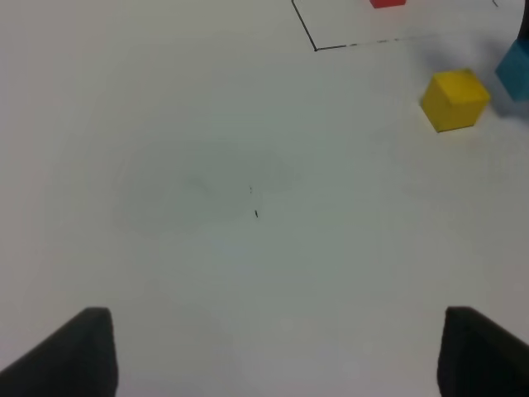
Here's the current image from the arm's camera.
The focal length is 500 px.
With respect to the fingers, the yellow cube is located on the right.
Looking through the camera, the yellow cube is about 44.5 cm away.
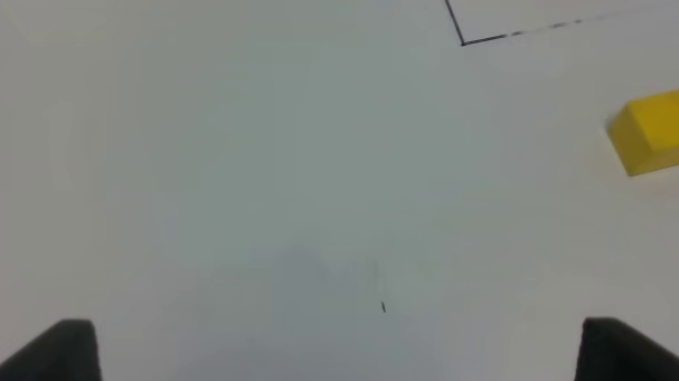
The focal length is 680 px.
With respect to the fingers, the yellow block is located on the right.
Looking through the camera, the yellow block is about 44.7 cm away.
